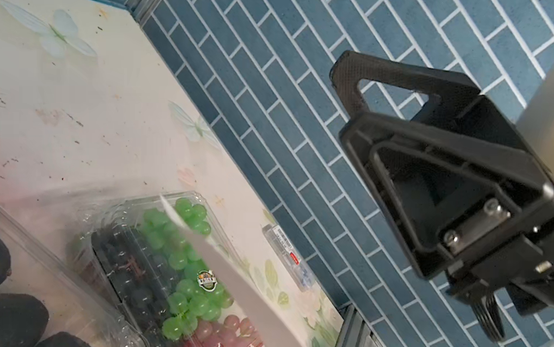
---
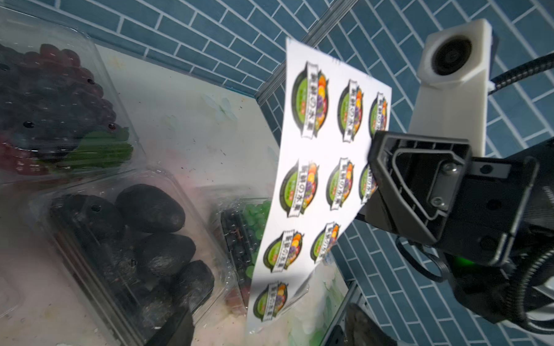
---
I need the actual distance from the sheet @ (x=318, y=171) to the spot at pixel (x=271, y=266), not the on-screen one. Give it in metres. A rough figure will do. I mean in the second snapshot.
I get 0.04 meters.
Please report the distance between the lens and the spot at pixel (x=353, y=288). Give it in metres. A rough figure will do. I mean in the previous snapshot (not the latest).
0.72 meters or so.
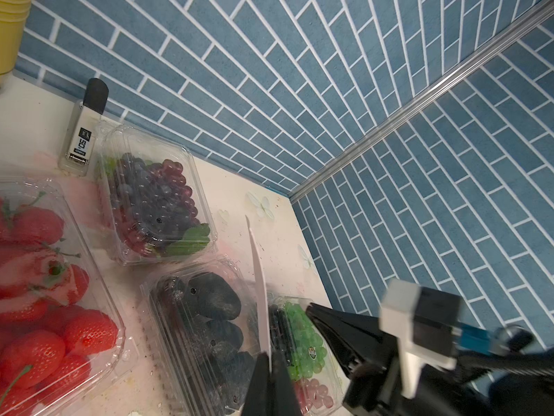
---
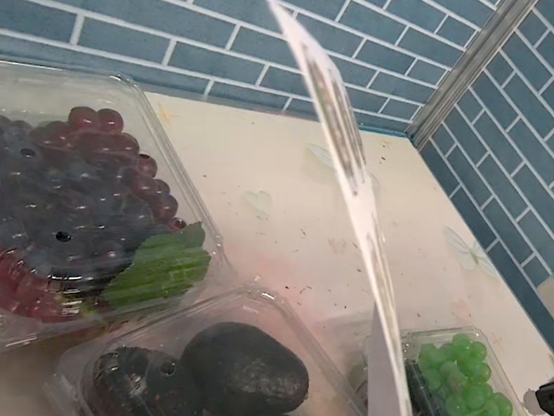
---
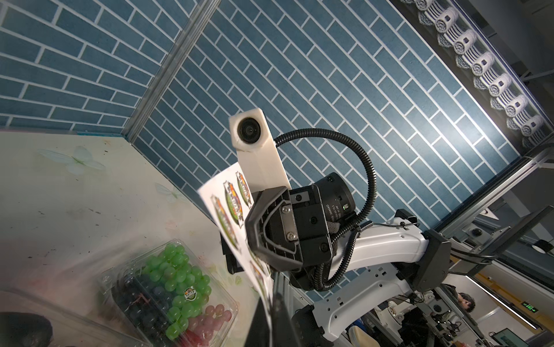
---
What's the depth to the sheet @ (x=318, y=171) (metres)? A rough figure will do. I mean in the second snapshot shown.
Around 0.09 meters.
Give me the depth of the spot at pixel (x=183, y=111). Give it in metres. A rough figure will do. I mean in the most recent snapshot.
0.65 meters or so.
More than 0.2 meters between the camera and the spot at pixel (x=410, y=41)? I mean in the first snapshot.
yes
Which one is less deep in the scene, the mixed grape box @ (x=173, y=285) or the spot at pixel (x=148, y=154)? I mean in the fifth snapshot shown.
Going with the mixed grape box @ (x=173, y=285).
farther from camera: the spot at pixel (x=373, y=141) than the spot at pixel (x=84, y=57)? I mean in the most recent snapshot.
yes
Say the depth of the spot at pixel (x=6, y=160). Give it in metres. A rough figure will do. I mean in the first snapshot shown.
0.38 meters or so.
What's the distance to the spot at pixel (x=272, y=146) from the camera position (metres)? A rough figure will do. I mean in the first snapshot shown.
Maybe 0.73 meters.
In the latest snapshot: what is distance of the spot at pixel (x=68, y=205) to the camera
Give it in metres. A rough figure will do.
Maybe 0.36 meters.
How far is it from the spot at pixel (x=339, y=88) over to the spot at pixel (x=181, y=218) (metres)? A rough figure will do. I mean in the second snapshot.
0.27 meters or so.
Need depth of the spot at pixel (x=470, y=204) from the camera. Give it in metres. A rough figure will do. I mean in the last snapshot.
It's 0.59 meters away.
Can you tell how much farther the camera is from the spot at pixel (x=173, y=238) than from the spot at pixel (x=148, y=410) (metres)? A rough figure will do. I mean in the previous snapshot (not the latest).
I'd say 0.08 meters.
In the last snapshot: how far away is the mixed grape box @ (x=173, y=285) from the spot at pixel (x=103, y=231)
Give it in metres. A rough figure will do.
About 0.19 meters apart.
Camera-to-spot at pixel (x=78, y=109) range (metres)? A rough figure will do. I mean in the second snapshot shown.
Depth: 0.23 meters.
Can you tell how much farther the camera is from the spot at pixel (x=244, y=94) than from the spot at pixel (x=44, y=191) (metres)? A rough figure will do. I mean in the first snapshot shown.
The spot at pixel (x=244, y=94) sits 0.35 meters further back.
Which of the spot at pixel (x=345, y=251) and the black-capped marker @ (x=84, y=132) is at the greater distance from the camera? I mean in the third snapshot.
The spot at pixel (x=345, y=251) sits farther back.
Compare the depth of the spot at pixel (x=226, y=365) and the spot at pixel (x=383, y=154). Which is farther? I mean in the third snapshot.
It would be the spot at pixel (x=383, y=154).
